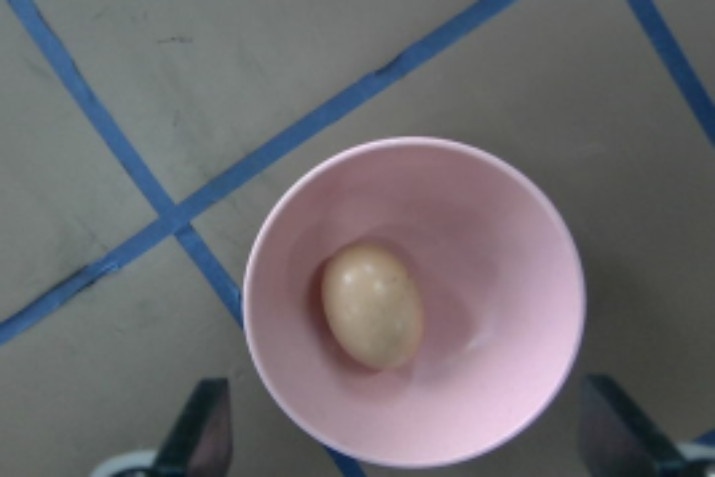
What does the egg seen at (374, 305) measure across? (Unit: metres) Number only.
0.045

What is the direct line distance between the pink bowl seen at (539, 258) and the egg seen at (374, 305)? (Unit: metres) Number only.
0.072

